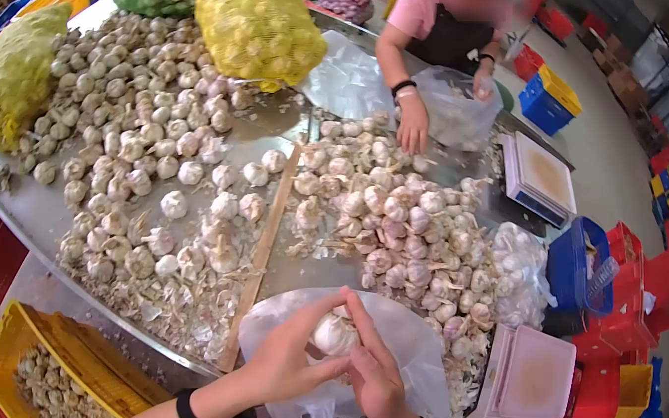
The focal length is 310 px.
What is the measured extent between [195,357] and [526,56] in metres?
4.208

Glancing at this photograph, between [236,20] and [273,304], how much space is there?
66.4cm

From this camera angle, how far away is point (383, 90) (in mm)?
928

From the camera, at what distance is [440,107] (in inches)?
35.03

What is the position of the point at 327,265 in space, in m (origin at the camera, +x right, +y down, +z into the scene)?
(-0.014, 0.127, 0.675)

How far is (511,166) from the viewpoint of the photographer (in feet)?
2.983

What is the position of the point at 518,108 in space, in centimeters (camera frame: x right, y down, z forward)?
(189.5, -98.8, 256.5)

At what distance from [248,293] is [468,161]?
0.830m

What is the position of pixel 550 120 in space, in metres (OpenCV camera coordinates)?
(2.234, -0.864, 2.435)

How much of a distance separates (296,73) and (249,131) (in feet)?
0.658

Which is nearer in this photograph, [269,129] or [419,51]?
[269,129]

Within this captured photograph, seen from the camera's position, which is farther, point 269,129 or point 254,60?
point 269,129

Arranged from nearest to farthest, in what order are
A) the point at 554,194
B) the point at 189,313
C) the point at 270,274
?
1. the point at 189,313
2. the point at 270,274
3. the point at 554,194

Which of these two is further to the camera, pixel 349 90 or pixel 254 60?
pixel 349 90

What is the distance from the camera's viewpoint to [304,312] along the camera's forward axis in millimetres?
303

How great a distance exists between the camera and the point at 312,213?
0.670 m

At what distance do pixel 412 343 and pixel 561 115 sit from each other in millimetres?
3126

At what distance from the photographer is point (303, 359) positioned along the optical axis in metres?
0.283

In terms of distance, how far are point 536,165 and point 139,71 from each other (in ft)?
4.367

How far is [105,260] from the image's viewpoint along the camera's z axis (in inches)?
19.41

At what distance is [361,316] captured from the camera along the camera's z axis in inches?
12.07

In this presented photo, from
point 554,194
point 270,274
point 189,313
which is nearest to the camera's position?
point 189,313

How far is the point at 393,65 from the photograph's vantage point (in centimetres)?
82.9
